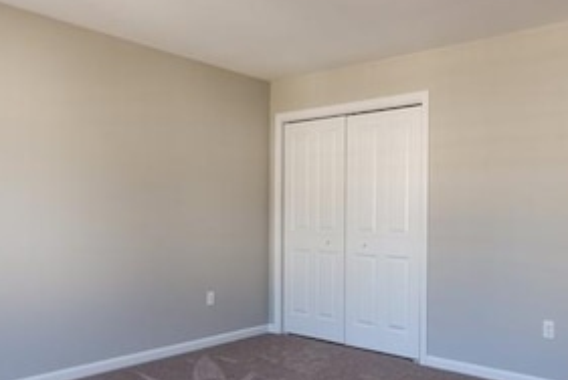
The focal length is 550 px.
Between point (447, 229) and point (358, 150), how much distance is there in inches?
44.4

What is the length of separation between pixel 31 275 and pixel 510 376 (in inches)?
130

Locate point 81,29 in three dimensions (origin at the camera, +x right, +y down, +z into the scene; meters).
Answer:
(-1.38, -1.12, 4.11)

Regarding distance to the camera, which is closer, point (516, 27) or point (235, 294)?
point (516, 27)

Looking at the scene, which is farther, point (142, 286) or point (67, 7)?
point (142, 286)

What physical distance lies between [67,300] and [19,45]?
1717mm

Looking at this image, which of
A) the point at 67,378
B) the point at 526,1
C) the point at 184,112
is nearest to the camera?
the point at 526,1

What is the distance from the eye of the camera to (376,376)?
3881mm

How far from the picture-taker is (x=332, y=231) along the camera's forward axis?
16.2 ft

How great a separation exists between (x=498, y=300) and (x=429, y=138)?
52.5 inches

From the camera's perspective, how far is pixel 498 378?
3.68 metres

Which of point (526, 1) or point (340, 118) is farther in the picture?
point (340, 118)

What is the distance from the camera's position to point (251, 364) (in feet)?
13.9

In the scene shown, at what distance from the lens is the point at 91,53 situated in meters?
4.17

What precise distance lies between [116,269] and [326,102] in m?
2.26

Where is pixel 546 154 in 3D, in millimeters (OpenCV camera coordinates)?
(1786, -235, 3522)

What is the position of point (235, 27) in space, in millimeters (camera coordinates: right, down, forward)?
(-305, -1119, 3915)

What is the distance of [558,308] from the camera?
340 centimetres

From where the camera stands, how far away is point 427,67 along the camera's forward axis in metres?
4.25

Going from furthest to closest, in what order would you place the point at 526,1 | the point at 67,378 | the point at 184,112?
1. the point at 184,112
2. the point at 67,378
3. the point at 526,1

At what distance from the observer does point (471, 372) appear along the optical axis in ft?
12.6

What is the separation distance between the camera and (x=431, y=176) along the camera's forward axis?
417cm

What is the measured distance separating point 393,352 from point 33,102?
323 centimetres
